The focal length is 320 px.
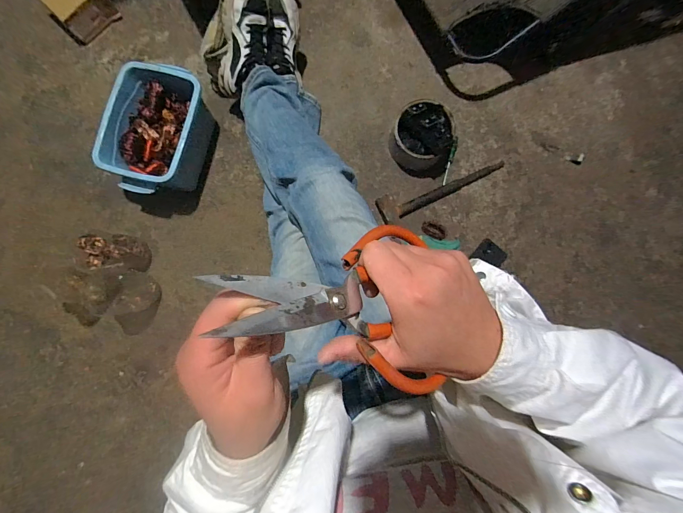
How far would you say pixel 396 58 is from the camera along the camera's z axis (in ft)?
2.83

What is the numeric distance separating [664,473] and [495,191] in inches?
28.42

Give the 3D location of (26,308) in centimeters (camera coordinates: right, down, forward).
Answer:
(-81.4, 13.4, 83.7)

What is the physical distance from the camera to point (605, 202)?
32.48 inches

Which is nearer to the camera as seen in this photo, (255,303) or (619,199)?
(255,303)

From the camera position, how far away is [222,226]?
864 mm

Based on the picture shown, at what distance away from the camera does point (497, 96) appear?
84.4cm

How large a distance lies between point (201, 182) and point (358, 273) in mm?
776

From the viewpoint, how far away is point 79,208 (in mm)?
862

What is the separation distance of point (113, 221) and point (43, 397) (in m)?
0.48

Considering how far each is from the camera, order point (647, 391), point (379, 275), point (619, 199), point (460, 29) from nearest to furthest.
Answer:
1. point (379, 275)
2. point (647, 391)
3. point (460, 29)
4. point (619, 199)

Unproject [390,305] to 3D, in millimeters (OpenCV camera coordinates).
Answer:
(33, 33, 215)

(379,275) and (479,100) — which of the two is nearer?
(379,275)

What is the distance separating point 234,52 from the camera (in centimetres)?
70.4

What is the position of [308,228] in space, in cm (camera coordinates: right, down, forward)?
(-5.9, -5.1, 58.0)

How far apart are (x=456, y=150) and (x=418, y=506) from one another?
80.1 centimetres

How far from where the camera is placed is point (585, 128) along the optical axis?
81.3 cm

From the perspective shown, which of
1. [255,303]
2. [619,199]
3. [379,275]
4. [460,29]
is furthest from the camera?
[619,199]

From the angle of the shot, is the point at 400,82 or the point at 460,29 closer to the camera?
the point at 460,29

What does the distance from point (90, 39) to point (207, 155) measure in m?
0.44

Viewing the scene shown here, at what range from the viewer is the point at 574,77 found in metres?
0.82

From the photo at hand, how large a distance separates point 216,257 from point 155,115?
368 millimetres

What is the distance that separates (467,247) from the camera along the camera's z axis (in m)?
0.85
